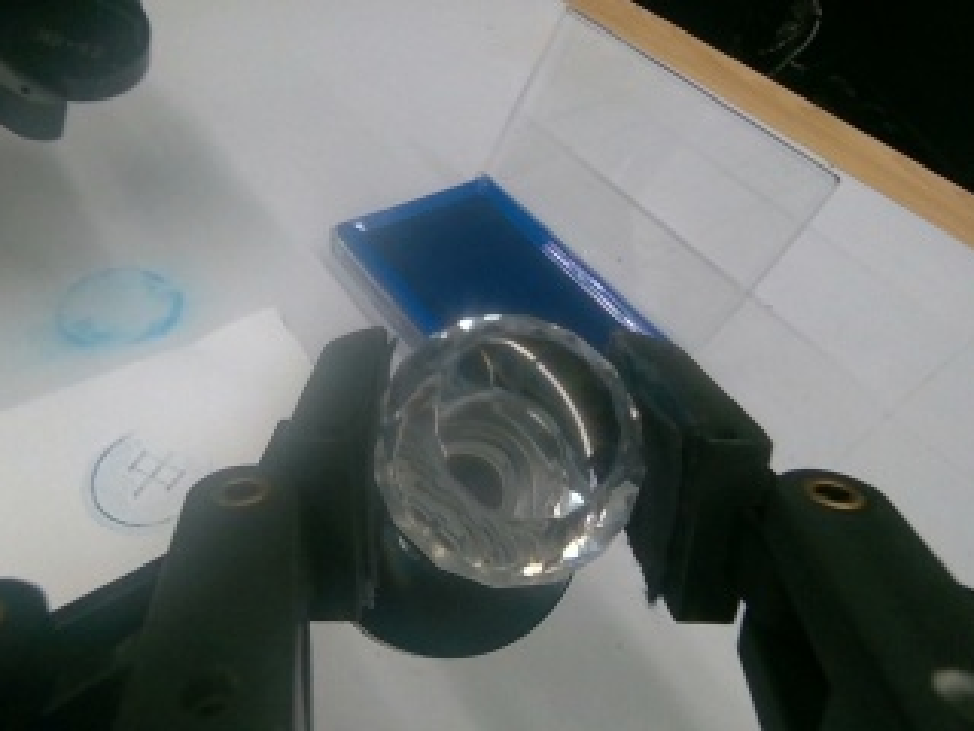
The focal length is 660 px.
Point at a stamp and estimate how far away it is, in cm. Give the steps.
Pixel: (509, 446)
Edge pixels: (509, 315), (509, 586)
Apparent size = 586 − 315 = 271 px
Actual size ≈ 3.5 cm
Distance = focal length × actual size ÷ apparent size = 660 × 3.5 ÷ 271 = 8.5 cm
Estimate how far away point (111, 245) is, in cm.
29.3
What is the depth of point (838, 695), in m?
0.053
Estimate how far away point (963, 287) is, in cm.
33.6
